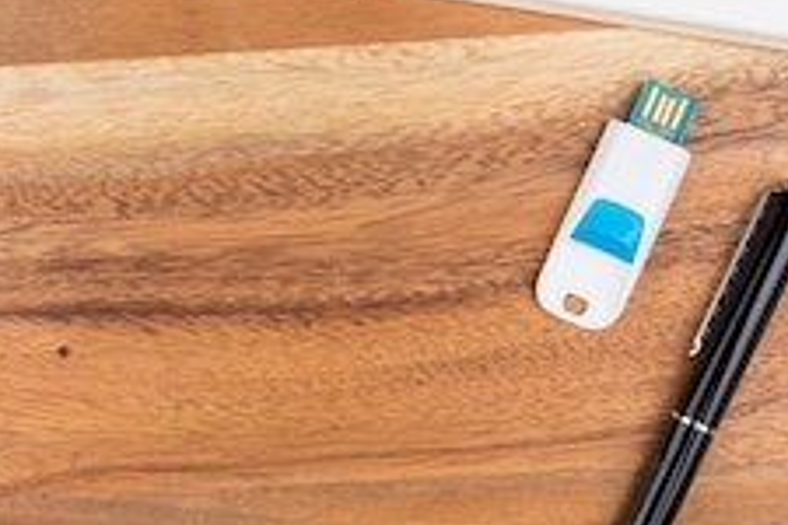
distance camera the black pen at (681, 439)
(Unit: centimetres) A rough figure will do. 68 centimetres.
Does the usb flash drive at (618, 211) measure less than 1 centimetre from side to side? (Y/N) N.
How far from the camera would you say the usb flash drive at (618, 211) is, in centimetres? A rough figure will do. 68 centimetres.
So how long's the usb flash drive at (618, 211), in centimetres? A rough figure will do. 6 centimetres.
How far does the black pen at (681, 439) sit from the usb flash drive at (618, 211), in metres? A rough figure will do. 0.05 metres.
